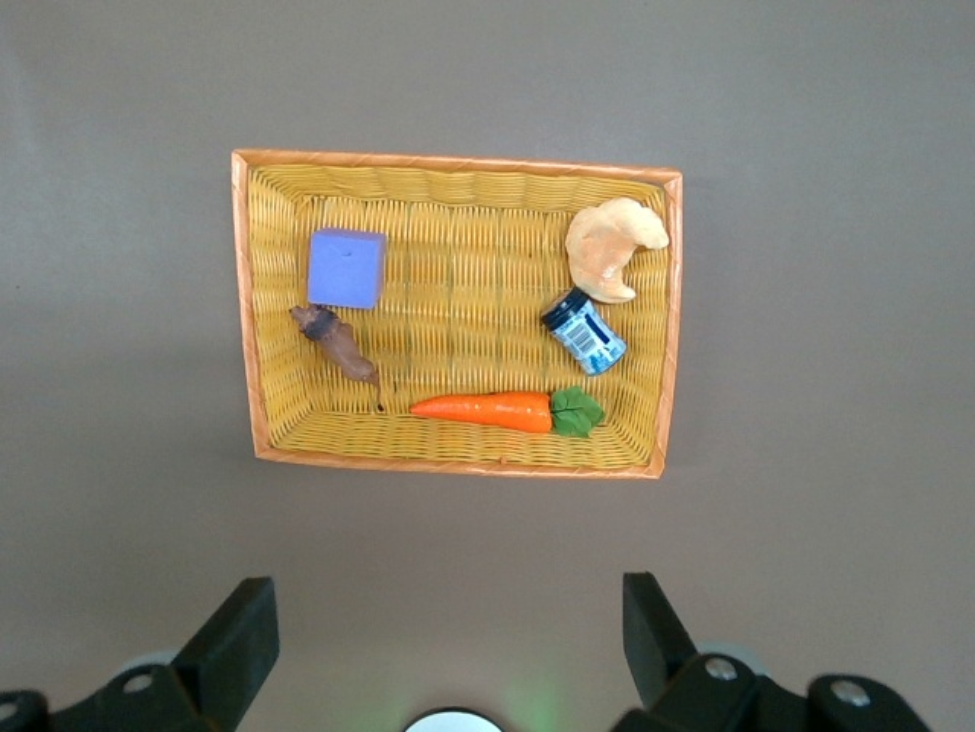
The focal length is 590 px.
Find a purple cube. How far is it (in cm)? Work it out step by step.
Location: (346, 260)
Opposite edges: (343, 305), (349, 230)
Span in pixels = √((349 − 343)² + (305 − 230)²) = 75 px
Real span ≈ 6.6 cm
Depth = focal length × real span ÷ span in pixels = 590 × 6.6 ÷ 75 = 51.9 cm
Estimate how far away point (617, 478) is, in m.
0.565
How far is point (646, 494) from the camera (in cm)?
62.5
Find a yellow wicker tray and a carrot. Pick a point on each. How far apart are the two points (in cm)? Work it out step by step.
Yellow wicker tray: pixel (476, 229), depth ≈ 57.0 cm
Carrot: pixel (570, 412), depth ≈ 58.0 cm
Difference across the image ≈ 20.0 cm
Depth difference = 58.0 − 57.0 = 1.0 cm
Distance = √(difference across the image² + depth difference²) = √(20.0² + 1.0²) = 20.0 cm
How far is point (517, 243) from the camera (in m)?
0.574
